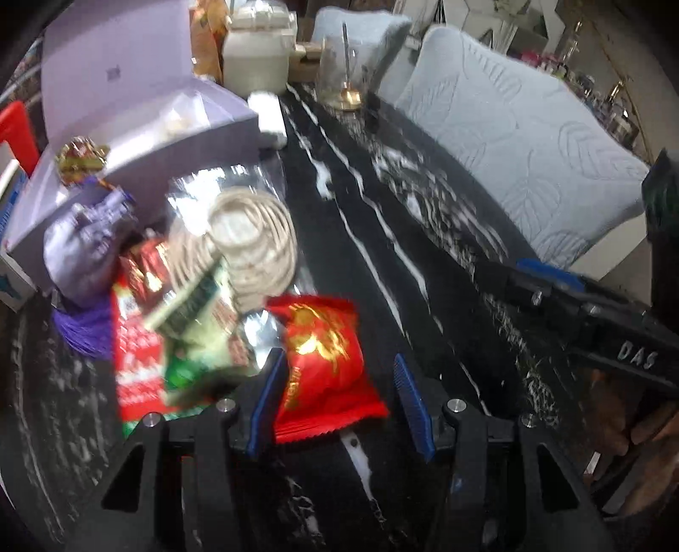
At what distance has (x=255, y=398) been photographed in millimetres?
77

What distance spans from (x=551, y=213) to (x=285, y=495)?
395mm

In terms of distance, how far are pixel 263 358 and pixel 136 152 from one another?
0.885 feet

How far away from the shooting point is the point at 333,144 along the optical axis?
0.249m

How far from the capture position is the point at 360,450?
0.112m

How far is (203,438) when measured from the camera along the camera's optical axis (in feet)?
0.186

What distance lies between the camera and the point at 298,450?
0.107 m

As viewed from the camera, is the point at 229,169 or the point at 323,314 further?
the point at 229,169

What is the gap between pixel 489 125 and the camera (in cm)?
29.0

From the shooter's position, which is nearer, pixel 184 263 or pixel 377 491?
pixel 377 491

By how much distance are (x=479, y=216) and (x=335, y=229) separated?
159 mm

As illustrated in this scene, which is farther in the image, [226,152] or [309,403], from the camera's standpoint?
[226,152]

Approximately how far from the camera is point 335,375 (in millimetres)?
97

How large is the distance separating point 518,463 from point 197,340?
0.421ft

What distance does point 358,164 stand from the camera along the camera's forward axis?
0.235 metres

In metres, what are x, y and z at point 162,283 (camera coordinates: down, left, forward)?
(-0.002, 0.096, 0.119)

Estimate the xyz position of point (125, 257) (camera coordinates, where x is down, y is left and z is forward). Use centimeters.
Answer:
(-1.8, 12.8, 11.8)

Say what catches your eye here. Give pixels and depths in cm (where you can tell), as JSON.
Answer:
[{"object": "white roll", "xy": [269, 118], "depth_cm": 22.2}, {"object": "purple pouch", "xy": [85, 250]}, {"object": "open lilac box", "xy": [170, 140], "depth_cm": 12.4}, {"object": "red printed packet", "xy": [136, 357], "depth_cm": 10.1}, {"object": "cream jar", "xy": [259, 55]}, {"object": "red container", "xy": [17, 136]}]
